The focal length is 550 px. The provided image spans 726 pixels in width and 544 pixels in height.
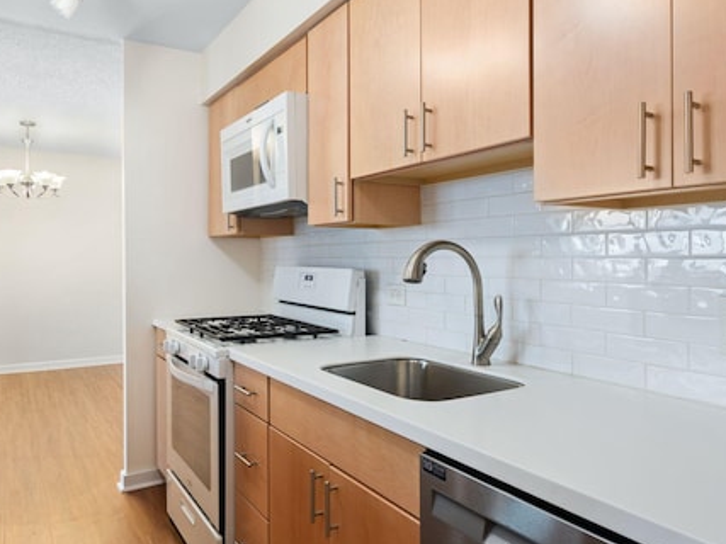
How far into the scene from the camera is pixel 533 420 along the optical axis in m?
1.13

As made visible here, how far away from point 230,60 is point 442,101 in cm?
162

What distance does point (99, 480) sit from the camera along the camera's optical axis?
3002 mm

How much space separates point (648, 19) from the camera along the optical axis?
1.05 m

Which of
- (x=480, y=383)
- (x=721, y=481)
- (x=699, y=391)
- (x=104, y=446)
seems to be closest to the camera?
(x=721, y=481)

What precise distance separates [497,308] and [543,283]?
0.15m

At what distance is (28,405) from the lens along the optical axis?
14.7ft

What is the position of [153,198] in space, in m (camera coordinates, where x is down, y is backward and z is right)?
(-0.41, -2.98, -1.16)

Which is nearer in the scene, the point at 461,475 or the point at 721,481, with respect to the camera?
the point at 721,481

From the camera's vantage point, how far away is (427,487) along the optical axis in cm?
108

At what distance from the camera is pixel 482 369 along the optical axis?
1629 millimetres

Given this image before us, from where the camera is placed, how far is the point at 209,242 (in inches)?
124

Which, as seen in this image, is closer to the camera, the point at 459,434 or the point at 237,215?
the point at 459,434

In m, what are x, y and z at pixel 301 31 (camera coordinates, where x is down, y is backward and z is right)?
(-0.96, -2.18, -0.25)

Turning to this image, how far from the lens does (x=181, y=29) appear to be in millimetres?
2783

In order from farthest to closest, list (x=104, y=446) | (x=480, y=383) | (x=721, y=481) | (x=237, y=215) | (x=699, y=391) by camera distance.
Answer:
(x=104, y=446)
(x=237, y=215)
(x=480, y=383)
(x=699, y=391)
(x=721, y=481)

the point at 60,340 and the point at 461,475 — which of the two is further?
the point at 60,340

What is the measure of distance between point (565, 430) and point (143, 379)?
8.07ft

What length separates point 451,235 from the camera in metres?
1.94

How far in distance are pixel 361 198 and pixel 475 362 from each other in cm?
69

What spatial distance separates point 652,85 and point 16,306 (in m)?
6.32

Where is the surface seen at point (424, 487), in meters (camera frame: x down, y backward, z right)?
(0.41, -1.09, 0.12)

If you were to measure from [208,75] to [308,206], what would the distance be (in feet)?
4.46
